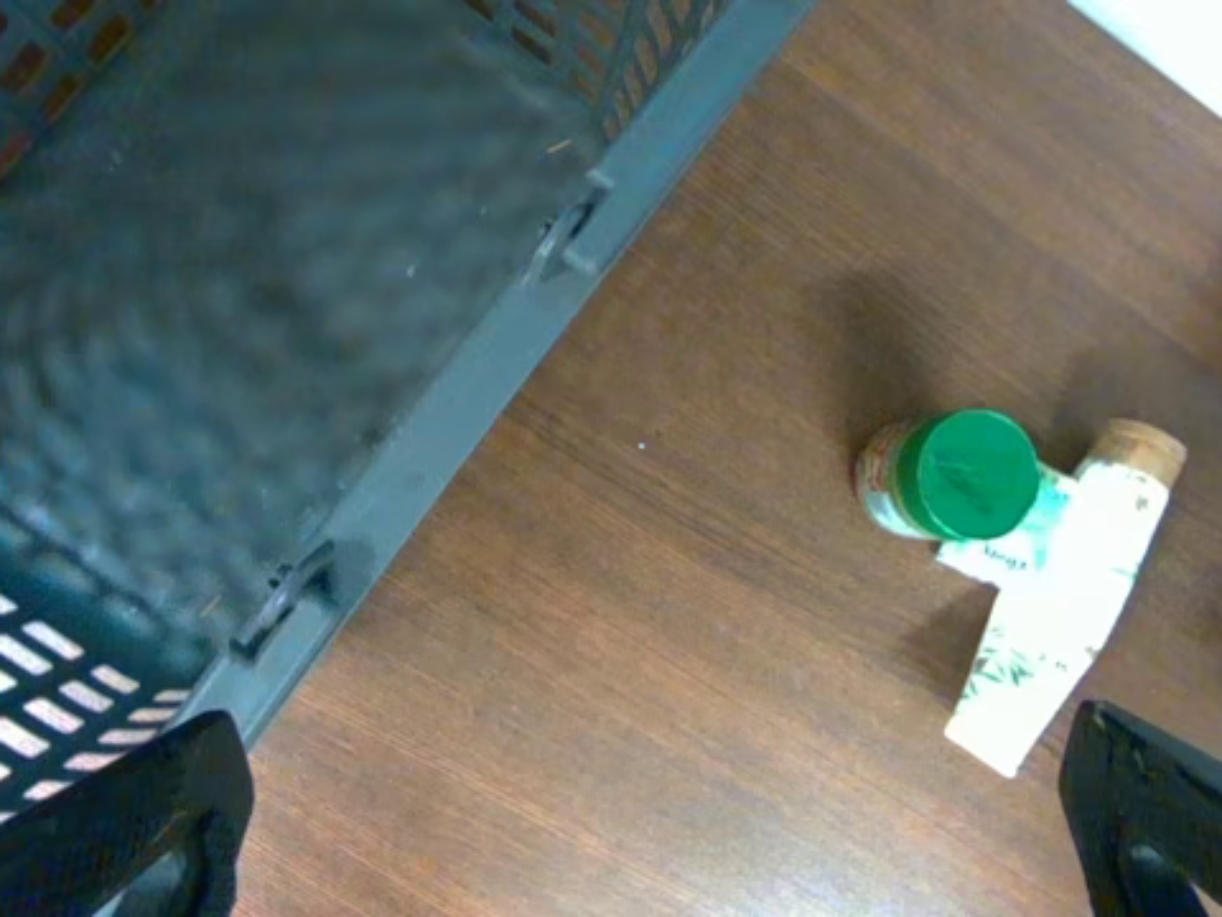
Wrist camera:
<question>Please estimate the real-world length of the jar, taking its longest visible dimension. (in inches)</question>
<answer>3.7 inches</answer>
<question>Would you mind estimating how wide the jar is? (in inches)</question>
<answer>2.4 inches</answer>
